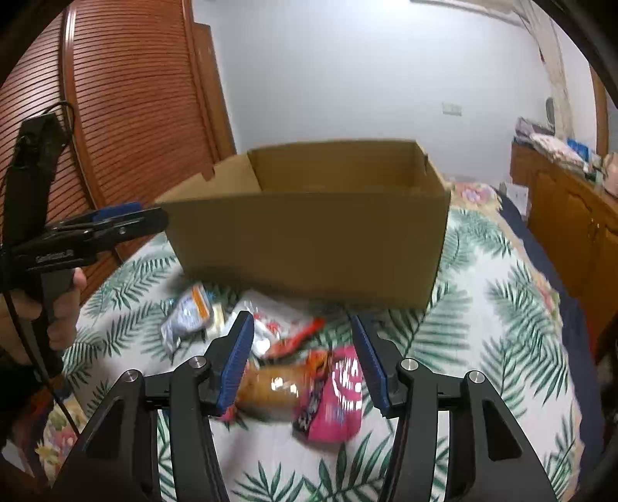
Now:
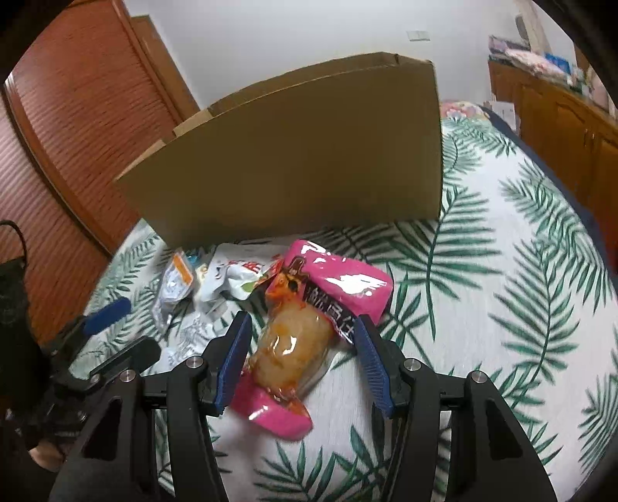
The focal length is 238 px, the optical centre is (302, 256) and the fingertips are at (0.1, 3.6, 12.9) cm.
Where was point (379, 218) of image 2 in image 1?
[375, 302]
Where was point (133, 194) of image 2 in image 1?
[168, 222]
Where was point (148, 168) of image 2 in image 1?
[189, 209]
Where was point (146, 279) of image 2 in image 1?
[158, 297]
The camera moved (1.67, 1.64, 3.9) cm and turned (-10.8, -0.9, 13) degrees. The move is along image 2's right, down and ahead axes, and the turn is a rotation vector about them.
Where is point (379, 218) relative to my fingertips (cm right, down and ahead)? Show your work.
Same point in image 1: (375, 302)
Lens distortion: too large to triangulate
Depth by eye ≈ 18.3 cm
Right of the camera ≈ 6.2 cm
Down from the camera ≈ -3.0 cm
From the fingertips = (right, down, depth) − fingertips = (6.2, -3.0, 18.3) − (0.1, 3.6, 12.9) = (6.1, -6.6, 5.4) cm
Is that point where the fingertips would close? no
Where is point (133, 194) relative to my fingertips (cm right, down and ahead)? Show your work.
Same point in image 1: (168, 222)
Lens distortion: too large to triangulate
Depth by eye ≈ 20.3 cm
Right of the camera ≈ -18.1 cm
Down from the camera ≈ -6.7 cm
From the fingertips = (right, down, depth) − fingertips = (-18.1, -6.7, 20.3) − (0.1, 3.6, 12.9) = (-18.2, -10.3, 7.4) cm
Is that point where the fingertips would close? no
